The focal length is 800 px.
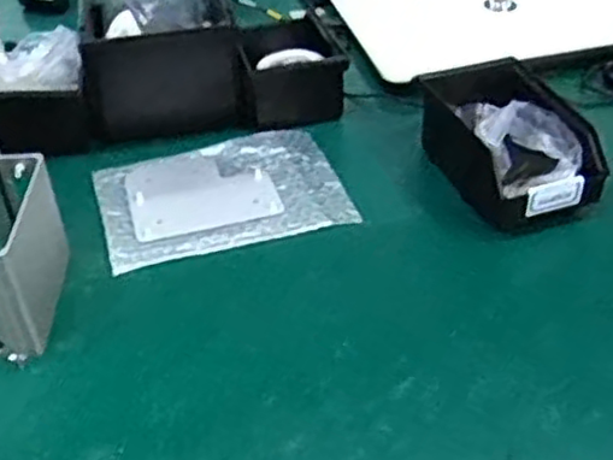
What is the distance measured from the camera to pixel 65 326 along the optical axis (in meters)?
0.626

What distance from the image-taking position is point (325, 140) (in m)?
0.830

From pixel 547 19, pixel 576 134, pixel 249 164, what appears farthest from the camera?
pixel 547 19

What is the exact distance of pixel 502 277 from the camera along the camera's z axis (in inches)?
25.58

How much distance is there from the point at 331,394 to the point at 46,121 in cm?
40.1

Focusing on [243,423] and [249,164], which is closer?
[243,423]

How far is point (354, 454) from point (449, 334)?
0.435ft

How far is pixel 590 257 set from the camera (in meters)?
0.665

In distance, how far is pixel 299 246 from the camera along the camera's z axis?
2.271 feet

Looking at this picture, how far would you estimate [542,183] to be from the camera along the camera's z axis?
695mm

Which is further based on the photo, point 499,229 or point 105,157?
point 105,157

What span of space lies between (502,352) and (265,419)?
184mm

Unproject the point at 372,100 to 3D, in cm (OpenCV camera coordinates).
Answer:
(7.2, -14.1, 87.4)

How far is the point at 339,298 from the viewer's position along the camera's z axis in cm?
64.1

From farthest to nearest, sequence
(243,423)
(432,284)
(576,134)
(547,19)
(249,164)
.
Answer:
(547,19) → (249,164) → (576,134) → (432,284) → (243,423)

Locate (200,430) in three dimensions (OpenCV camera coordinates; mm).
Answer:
(-73, 138, 551)

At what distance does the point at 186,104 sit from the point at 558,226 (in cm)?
37.7

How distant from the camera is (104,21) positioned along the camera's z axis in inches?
35.83

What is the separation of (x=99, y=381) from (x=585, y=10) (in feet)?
2.515

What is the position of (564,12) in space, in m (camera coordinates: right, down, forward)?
(0.323, -0.273, 1.010)

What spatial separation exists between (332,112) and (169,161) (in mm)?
179

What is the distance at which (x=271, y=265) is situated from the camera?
0.675 m

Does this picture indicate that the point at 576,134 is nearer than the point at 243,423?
No
